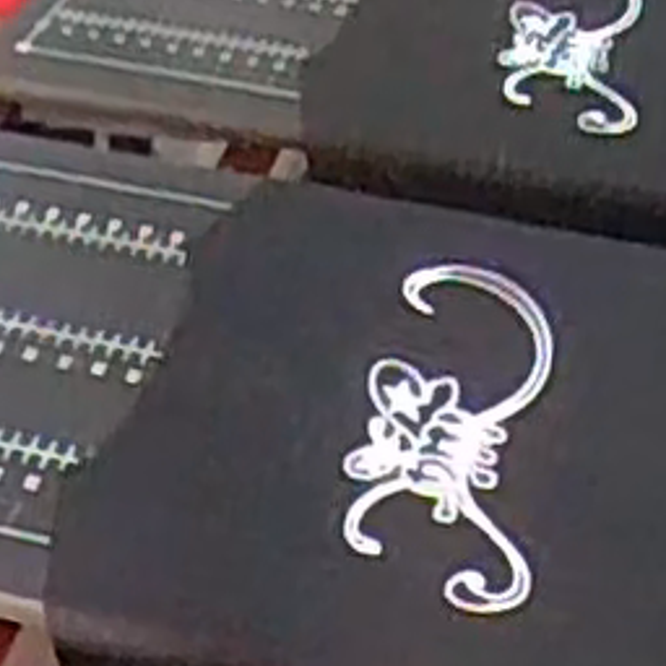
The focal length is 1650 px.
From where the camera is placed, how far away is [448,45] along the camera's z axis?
4.246ft

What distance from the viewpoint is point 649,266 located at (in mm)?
1026

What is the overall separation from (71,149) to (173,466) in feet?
1.204

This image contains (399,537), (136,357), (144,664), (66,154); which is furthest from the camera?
(66,154)

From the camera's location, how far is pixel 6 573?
778mm

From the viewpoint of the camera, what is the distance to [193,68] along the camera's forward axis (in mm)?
1235

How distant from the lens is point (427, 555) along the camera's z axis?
81.4 cm

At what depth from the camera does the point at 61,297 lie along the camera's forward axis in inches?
38.51

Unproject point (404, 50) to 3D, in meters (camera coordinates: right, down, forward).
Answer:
(0.053, -0.212, 1.285)

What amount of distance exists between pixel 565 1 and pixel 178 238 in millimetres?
514

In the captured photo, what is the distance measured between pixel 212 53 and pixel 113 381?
16.61 inches

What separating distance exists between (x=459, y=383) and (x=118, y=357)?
19.1 centimetres

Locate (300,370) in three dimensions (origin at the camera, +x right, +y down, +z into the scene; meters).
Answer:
(-0.018, 0.021, 0.921)

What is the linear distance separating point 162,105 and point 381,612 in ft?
1.797

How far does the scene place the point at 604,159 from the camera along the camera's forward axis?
120.8 cm

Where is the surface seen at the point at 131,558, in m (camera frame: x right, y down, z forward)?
(-0.098, 0.109, 0.790)

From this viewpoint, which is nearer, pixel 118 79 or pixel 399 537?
pixel 399 537

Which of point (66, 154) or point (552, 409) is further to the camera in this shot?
point (66, 154)

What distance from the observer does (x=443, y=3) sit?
4.477ft

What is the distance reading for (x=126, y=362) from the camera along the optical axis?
3.021ft

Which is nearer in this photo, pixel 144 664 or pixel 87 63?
pixel 144 664

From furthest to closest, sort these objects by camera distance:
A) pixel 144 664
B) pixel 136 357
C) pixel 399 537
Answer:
pixel 136 357 → pixel 399 537 → pixel 144 664

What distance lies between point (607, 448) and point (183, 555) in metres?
0.241
